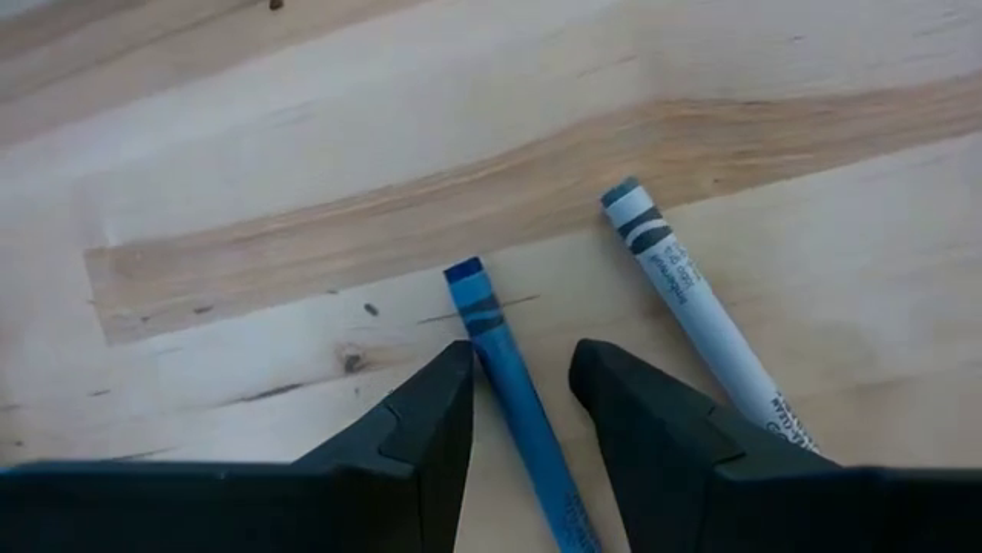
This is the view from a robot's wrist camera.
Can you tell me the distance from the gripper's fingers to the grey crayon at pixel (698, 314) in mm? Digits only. 36
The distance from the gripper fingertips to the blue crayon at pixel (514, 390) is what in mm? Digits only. 16
